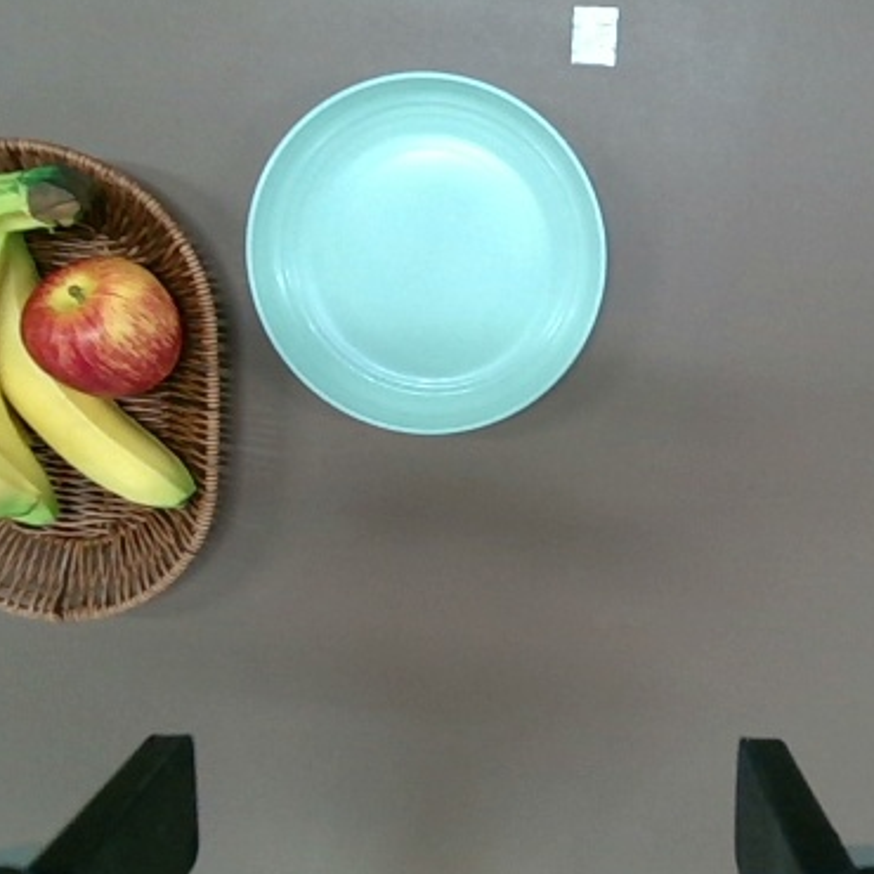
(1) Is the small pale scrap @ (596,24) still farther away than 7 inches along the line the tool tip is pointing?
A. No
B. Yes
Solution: B
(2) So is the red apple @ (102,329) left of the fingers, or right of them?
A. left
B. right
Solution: A
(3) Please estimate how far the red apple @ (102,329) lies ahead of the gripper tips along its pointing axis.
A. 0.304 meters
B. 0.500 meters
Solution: A
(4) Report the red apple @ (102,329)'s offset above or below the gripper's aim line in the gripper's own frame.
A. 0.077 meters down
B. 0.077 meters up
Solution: B
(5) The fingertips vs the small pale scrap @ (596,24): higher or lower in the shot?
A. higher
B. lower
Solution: B
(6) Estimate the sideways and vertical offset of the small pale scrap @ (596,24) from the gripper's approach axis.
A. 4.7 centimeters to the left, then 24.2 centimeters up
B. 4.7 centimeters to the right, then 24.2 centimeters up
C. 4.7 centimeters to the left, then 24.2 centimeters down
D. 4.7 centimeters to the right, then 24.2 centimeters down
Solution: B
